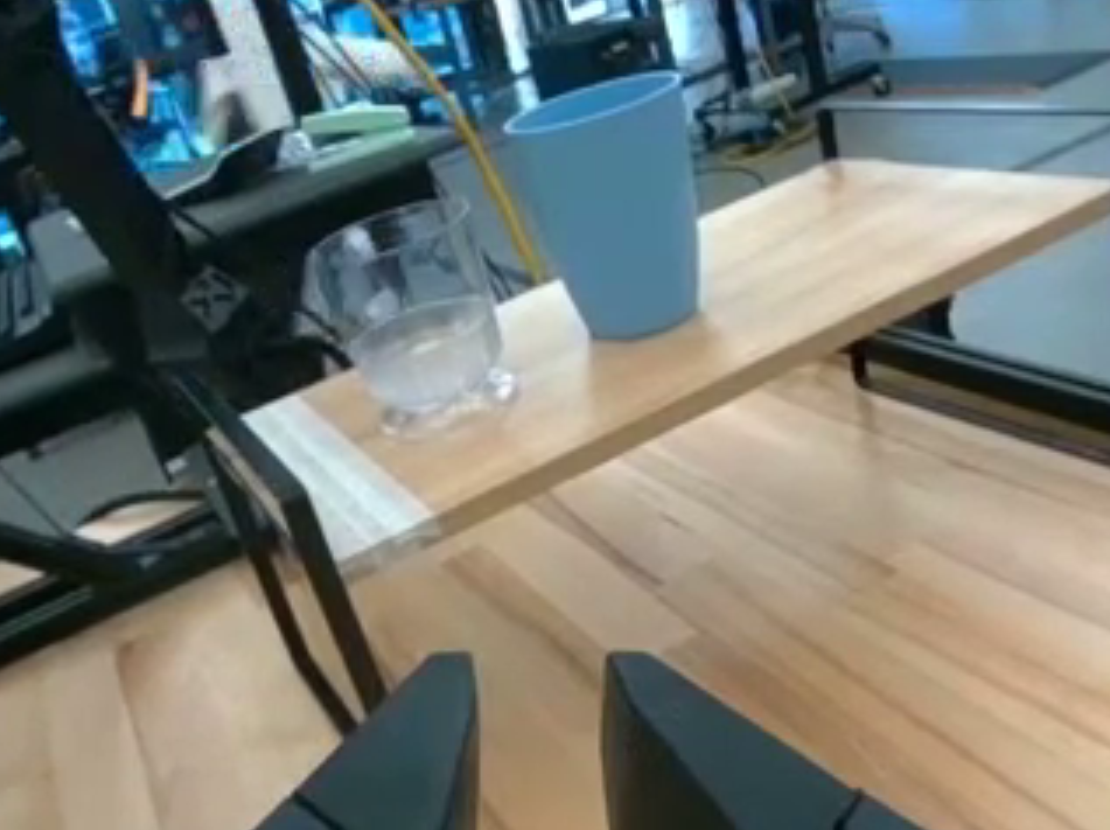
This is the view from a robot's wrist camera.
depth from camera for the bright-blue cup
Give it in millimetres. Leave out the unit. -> 487
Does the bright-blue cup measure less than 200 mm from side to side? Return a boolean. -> True
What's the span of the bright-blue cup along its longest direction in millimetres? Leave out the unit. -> 113
